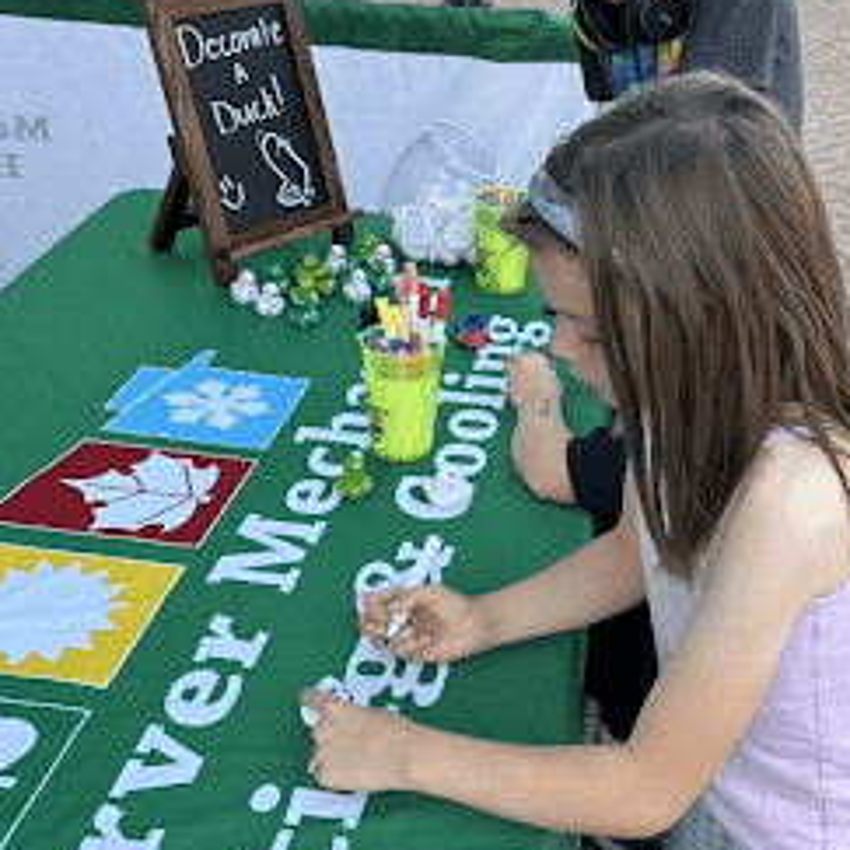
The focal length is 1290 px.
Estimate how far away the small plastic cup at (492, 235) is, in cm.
266.8
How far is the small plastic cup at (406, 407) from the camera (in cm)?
200.8
